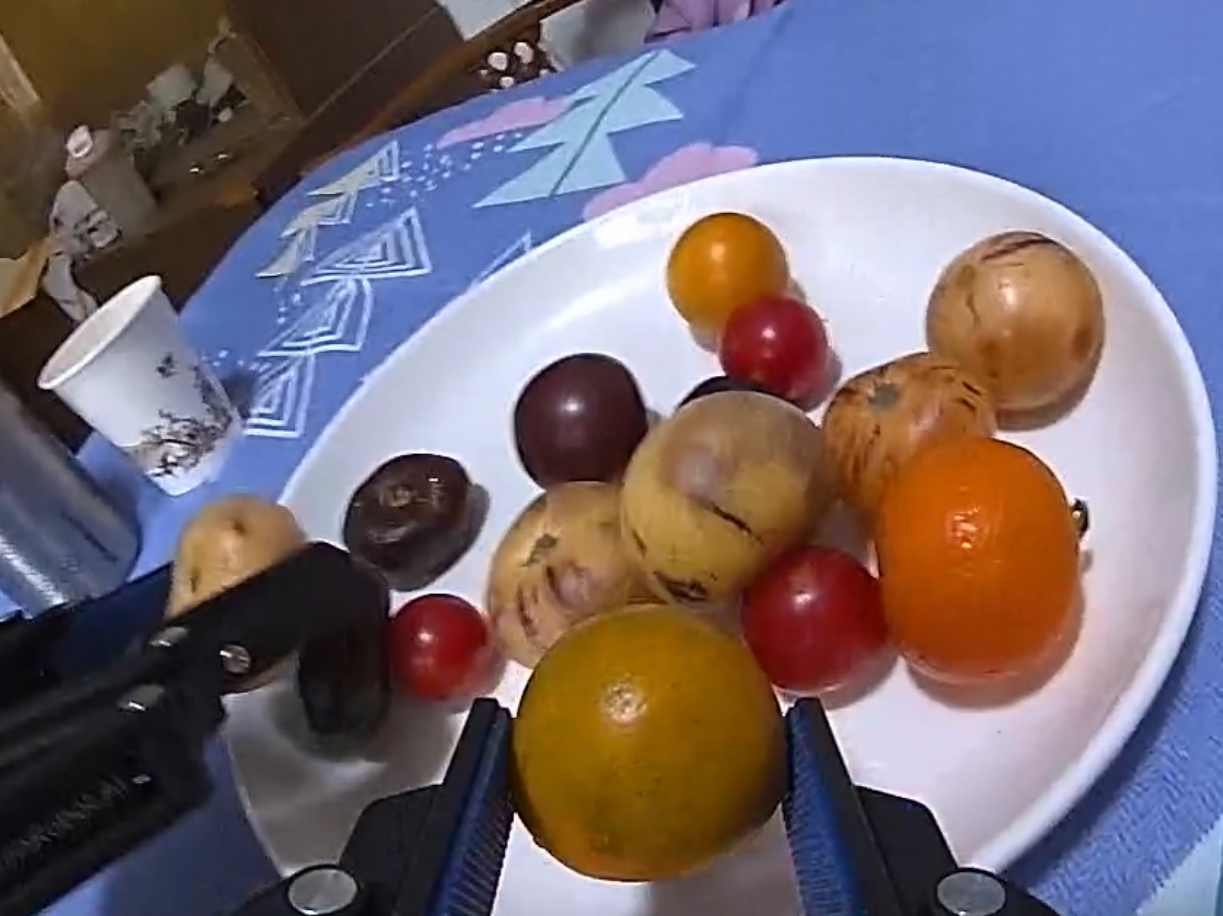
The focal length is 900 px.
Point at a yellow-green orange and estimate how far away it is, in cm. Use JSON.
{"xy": [650, 759], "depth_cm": 10.5}
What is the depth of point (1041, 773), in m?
0.133
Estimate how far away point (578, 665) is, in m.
0.112
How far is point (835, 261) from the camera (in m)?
0.270
